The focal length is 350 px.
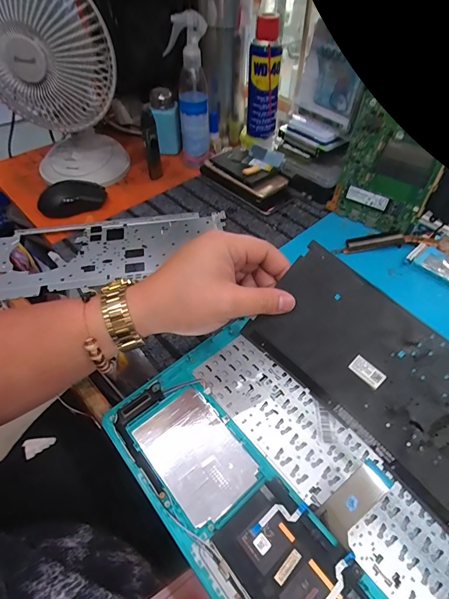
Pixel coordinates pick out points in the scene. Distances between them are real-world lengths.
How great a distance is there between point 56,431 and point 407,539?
45.6 cm

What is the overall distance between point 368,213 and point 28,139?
732 millimetres

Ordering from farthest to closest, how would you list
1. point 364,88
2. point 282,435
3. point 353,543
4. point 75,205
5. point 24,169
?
point 24,169 > point 75,205 > point 364,88 > point 282,435 > point 353,543

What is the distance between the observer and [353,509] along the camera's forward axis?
0.272 meters

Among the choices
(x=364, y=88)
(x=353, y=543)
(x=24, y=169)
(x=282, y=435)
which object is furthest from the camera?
(x=24, y=169)

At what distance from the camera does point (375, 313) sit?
11.78 inches

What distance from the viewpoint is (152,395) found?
354mm

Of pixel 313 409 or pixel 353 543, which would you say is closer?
pixel 353 543

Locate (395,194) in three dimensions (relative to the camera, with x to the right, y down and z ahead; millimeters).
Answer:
(243, -149, 494)

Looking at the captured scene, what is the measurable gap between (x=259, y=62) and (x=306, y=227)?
271 mm

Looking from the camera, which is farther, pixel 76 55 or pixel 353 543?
pixel 76 55

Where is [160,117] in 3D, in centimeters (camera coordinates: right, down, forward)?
(-11.0, -31.2, 60.1)

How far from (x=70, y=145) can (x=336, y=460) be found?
0.674 metres

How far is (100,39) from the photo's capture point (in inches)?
19.01

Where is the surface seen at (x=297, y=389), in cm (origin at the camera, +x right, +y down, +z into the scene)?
(7.4, 9.3, 35.9)

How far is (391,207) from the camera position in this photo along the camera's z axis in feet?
1.650

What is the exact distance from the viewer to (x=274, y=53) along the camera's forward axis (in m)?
0.542

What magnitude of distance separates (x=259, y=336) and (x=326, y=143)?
0.370 metres

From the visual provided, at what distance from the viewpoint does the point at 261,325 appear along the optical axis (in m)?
0.326

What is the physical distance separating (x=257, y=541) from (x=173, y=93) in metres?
0.665

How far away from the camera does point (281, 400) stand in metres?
0.353

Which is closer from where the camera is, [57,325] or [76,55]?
[57,325]

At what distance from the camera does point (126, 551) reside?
14.16 inches
